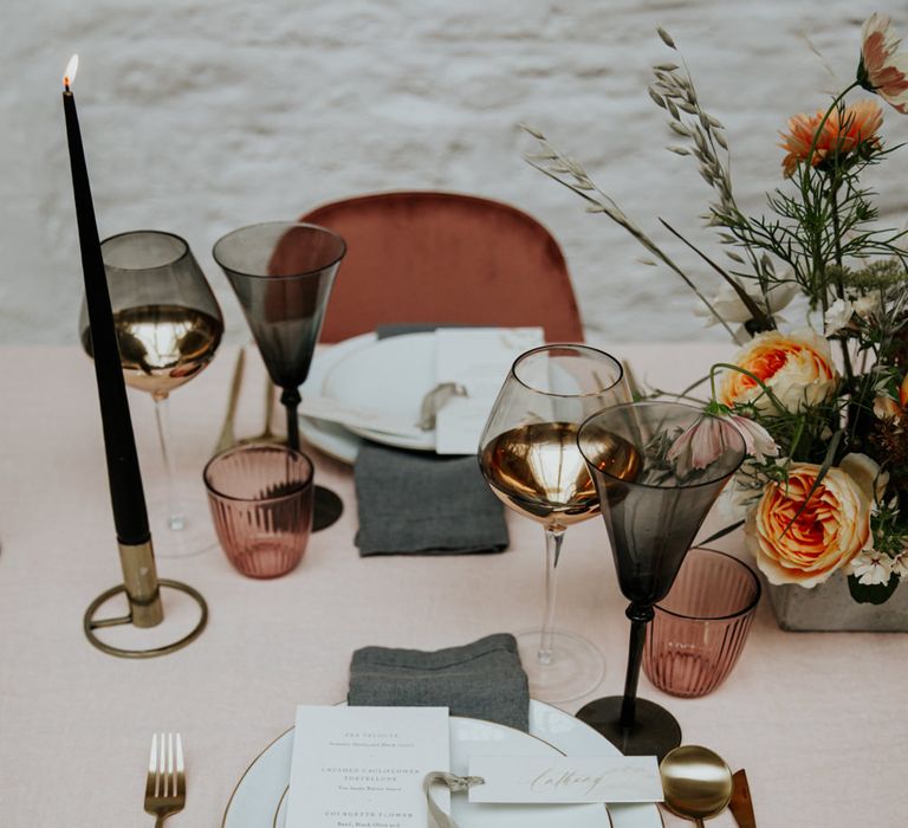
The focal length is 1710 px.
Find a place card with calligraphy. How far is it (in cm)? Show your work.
Location: (566, 780)
Opposite edges: (469, 772), (659, 780)
Apparent span = sqrt((659 - 469)^2 + (780 - 772)^2) = 190 px
Physical span ≈ 10.2 cm
Depth = focal length * physical span / apparent span = 1710 * 10.2 / 190 = 91.8 cm
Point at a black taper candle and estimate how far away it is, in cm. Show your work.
Location: (105, 351)
Opposite edges: (66, 78), (134, 543)
Apparent span = sqrt((134 - 66)^2 + (543 - 78)^2) = 470 px
Physical span ≈ 26.9 cm
Depth = focal length * physical span / apparent span = 1710 * 26.9 / 470 = 97.9 cm
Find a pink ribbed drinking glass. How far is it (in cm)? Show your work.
Location: (701, 623)
Opposite edges: (670, 693), (731, 556)
Apparent span = sqrt((731 - 670)^2 + (693 - 556)^2) = 150 px
Physical span ≈ 8.9 cm
Depth = focal length * physical span / apparent span = 1710 * 8.9 / 150 = 101.5 cm
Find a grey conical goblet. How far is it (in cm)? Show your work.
Location: (652, 530)
Opposite edges: (630, 754), (666, 402)
Apparent span = sqrt((666 - 630)^2 + (754 - 402)^2) = 354 px
Physical span ≈ 19.1 cm
Depth = focal length * physical span / apparent span = 1710 * 19.1 / 354 = 92.3 cm
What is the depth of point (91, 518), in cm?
117.1
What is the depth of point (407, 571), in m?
1.126
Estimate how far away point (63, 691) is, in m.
1.018
